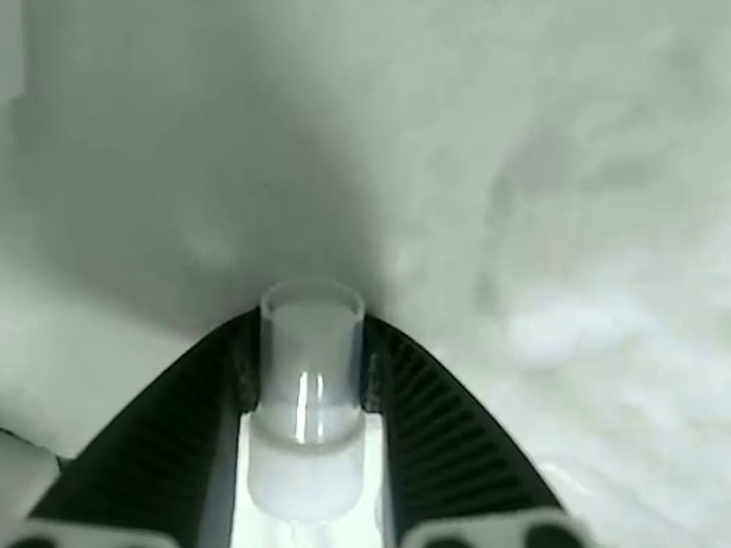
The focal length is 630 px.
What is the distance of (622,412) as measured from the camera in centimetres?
14.2

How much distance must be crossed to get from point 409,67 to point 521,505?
0.239ft

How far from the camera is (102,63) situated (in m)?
0.12

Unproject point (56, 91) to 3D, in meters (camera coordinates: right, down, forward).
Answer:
(-0.059, -0.035, 0.119)

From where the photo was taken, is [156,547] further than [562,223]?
No

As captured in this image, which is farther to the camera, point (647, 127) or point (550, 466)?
point (550, 466)

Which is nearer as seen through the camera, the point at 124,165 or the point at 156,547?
the point at 156,547

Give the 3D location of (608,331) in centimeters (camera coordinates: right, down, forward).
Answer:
(5.0, 1.2, 13.2)

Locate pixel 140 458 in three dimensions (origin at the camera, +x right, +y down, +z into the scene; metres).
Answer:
(-0.034, 0.028, 0.095)

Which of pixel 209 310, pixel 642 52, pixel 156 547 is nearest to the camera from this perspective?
pixel 156 547

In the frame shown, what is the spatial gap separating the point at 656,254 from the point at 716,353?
2.7 centimetres

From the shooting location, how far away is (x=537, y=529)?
8.2cm

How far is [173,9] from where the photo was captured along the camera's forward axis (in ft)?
0.35

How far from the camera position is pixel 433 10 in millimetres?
105

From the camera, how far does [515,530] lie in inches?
3.22

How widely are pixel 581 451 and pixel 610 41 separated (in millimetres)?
91

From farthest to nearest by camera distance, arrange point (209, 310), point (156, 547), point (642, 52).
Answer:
point (209, 310), point (642, 52), point (156, 547)

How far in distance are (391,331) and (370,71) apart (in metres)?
0.05

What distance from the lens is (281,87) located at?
0.11m

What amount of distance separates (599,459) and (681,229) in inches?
2.33

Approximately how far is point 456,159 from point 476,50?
20mm

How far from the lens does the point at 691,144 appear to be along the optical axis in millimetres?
113

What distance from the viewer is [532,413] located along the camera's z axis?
0.14m
